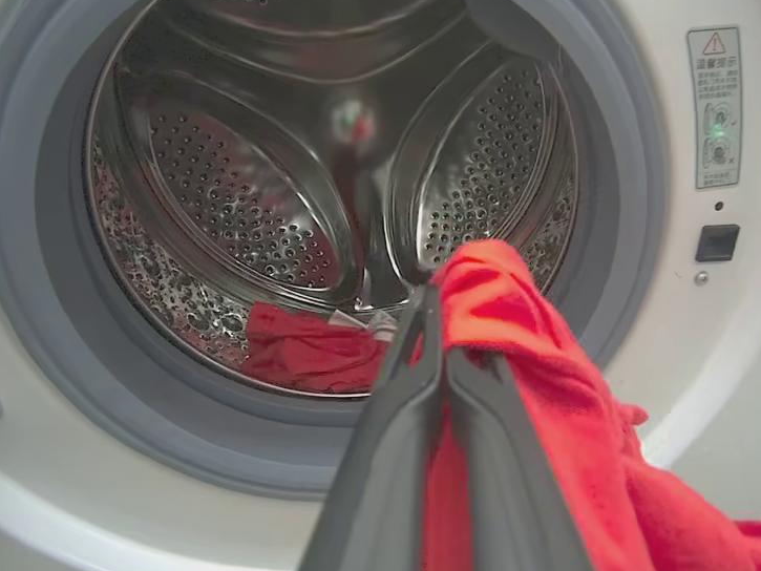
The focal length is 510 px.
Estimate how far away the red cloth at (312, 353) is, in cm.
35.8
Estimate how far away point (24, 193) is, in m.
0.209
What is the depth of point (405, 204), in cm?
58.3
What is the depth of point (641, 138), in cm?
23.4
